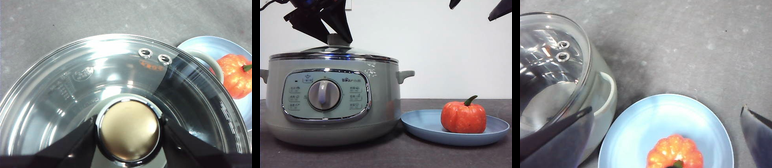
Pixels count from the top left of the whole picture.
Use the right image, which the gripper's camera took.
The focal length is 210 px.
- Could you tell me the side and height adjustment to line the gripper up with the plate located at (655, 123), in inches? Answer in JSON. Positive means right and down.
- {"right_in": -0.8, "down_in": 5.6}
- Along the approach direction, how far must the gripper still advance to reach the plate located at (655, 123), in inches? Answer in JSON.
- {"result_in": 7.4}
